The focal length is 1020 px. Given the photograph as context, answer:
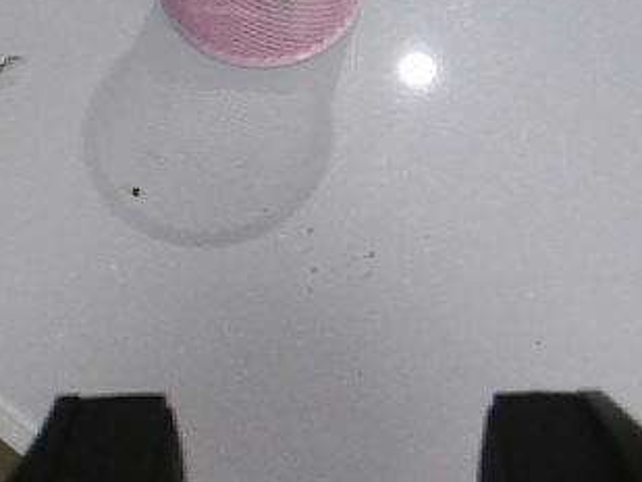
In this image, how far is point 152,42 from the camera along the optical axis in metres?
0.39

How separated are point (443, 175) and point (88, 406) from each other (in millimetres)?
279

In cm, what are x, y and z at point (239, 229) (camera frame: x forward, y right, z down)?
(36.4, -2.9, -0.4)

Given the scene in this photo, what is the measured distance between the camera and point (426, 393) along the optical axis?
1.129 ft

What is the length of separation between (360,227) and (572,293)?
0.254 ft

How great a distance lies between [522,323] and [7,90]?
208mm

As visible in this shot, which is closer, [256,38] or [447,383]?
[447,383]

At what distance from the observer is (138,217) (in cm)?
36.5

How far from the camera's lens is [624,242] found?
1.208ft

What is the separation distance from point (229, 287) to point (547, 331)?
11.0 cm

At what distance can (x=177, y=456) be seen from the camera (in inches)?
4.42

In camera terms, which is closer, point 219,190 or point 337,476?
point 337,476

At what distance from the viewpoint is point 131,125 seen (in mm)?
379

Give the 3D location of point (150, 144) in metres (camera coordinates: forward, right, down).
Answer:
(0.376, -0.063, -0.036)

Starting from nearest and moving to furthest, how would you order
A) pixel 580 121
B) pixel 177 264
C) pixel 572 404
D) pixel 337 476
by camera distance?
pixel 572 404, pixel 337 476, pixel 177 264, pixel 580 121

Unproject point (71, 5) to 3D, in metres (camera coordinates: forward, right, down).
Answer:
(0.399, -0.098, -0.093)

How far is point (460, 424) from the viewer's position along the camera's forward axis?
341mm

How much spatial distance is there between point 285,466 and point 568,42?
197 mm

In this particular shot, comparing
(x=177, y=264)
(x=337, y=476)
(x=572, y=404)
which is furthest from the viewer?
(x=177, y=264)

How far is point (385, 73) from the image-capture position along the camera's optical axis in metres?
0.39

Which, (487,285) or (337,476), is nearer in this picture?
(337,476)

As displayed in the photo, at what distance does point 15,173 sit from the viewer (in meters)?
0.37

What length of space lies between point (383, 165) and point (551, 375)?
9.5cm
